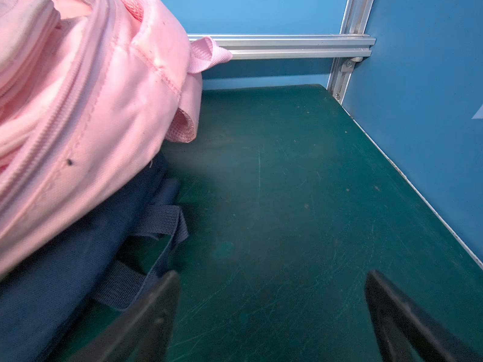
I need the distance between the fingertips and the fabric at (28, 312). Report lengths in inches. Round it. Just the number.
6

